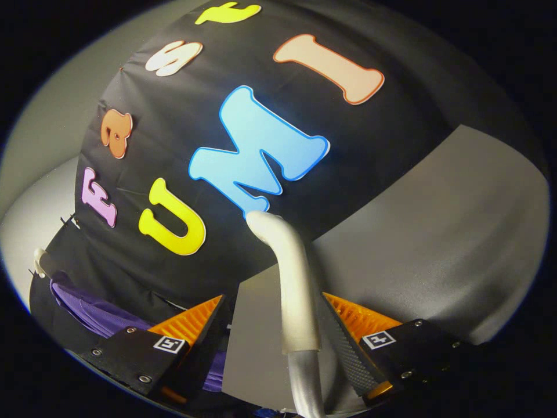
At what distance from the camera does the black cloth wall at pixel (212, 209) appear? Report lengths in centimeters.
Maybe 58.1 cm.
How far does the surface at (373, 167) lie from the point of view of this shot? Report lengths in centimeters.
Roughly 44.7 cm.
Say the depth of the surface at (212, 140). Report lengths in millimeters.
Estimated at 479 mm.
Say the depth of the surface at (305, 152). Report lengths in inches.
The depth is 18.2 in.
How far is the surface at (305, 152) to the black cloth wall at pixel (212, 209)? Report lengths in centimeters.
About 34.5 cm.
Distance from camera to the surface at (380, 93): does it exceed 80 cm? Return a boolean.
false
